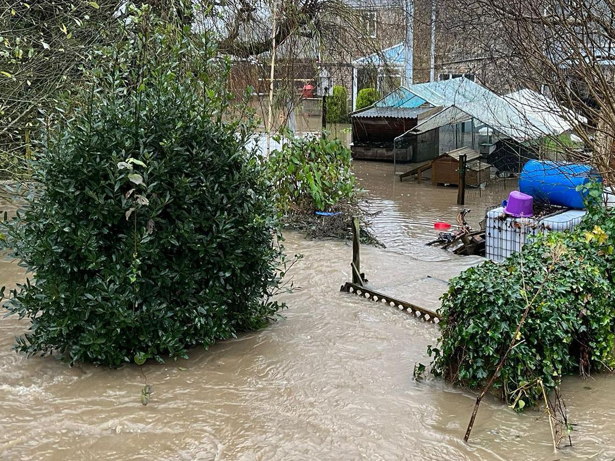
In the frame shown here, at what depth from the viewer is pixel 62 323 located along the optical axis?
21.0ft

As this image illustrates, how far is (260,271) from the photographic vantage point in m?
7.26

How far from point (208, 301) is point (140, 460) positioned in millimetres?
1933

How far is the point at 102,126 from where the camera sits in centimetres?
642

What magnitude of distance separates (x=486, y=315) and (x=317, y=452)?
1645 millimetres

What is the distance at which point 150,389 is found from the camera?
6237 mm

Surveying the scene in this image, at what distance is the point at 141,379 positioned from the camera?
646 centimetres

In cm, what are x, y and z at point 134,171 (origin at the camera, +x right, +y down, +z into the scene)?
(-140, -48, 622)

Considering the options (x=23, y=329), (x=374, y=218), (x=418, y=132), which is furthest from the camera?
(x=418, y=132)

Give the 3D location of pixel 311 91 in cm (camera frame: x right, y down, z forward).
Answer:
(14, -449, 2461)

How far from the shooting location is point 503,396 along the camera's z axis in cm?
579

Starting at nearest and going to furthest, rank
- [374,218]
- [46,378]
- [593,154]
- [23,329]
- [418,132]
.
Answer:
[46,378] → [23,329] → [593,154] → [374,218] → [418,132]

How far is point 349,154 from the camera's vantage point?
13464 mm

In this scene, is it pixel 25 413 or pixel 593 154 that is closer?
pixel 25 413

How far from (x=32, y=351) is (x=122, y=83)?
2594 millimetres

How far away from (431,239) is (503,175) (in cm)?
976

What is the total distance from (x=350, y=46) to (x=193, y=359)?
1101 cm

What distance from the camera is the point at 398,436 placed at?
17.6 ft

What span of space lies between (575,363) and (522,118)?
5350 mm

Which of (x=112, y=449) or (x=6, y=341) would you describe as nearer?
(x=112, y=449)

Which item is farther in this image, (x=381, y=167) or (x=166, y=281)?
(x=381, y=167)

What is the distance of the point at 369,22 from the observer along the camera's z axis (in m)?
16.4

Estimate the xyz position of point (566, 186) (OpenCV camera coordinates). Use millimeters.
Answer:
(5217, -891, 15279)
